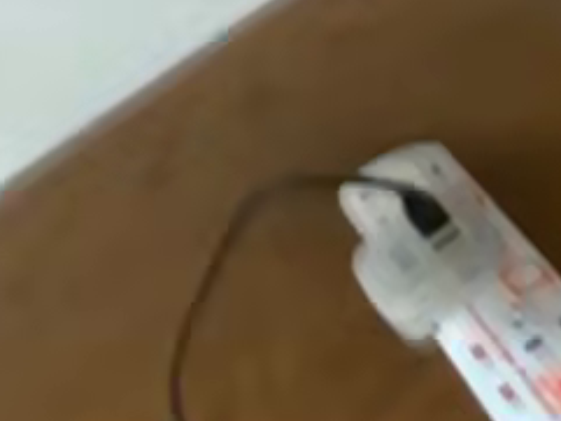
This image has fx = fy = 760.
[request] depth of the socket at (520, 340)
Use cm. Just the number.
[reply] 35.7
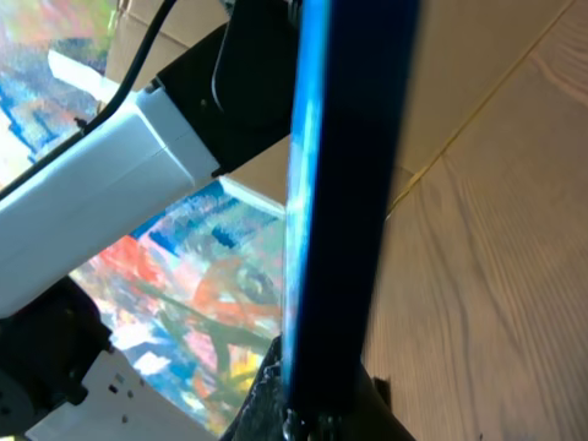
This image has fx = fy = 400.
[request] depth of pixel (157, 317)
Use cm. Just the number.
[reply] 114.6
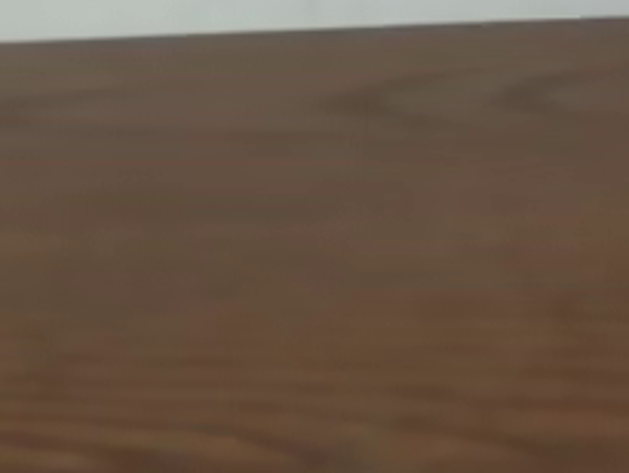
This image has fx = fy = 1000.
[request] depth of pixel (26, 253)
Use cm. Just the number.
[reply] 43.9
